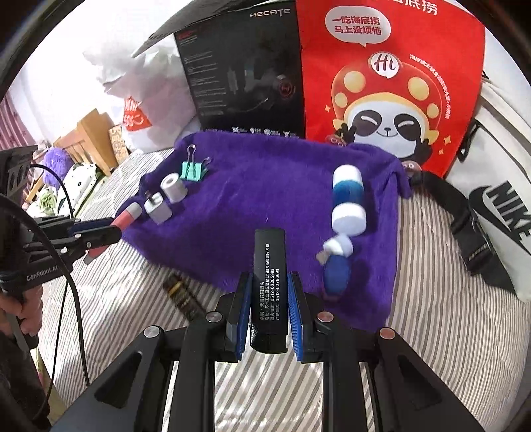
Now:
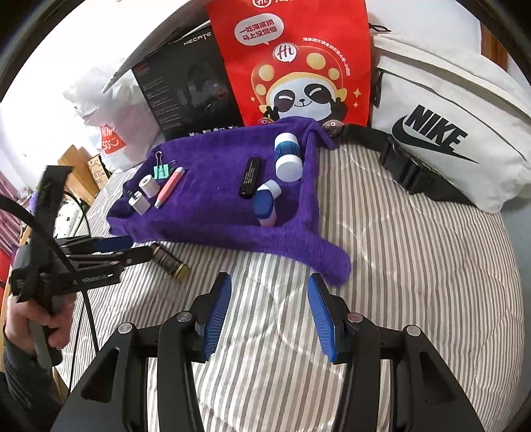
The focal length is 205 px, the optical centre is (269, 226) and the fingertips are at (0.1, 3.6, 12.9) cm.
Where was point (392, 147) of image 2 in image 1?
[471, 220]
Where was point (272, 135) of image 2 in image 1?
[341, 161]
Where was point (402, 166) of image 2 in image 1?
[476, 245]
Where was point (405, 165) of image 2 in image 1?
[480, 246]
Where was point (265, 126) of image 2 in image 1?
[335, 146]
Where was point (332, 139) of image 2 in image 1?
[410, 186]
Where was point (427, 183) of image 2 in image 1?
[492, 269]
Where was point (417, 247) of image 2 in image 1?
[463, 337]
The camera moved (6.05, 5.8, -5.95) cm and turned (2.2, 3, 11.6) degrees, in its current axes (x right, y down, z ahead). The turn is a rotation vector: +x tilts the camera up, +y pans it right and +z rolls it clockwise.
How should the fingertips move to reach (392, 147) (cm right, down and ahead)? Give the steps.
Same point in image 1: (471, 220)
Lens distortion: too large to triangulate
Depth by eye ≈ 22.5 cm
Right of the camera ≈ 16.5 cm
Down from the camera ≈ -10.6 cm
Offset = (right, down, depth) - fingertips = (16.5, -10.6, 22.5) - (0.1, 3.6, 12.9) = (16.4, -14.2, 9.6) cm
Would the fingertips close on that exact spot? no
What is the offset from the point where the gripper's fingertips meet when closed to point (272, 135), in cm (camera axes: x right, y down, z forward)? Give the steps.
Same point in image 1: (341, 161)
Lens distortion: too large to triangulate
Depth by eye ≈ 31.2 cm
Right of the camera ≈ 0.4 cm
Down from the camera ≈ -14.8 cm
Offset = (right, down, depth) - fingertips = (0.4, -14.8, 31.2) - (0.1, 3.6, 12.9) = (0.3, -18.4, 18.3) cm
Would the fingertips close on that exact spot? no
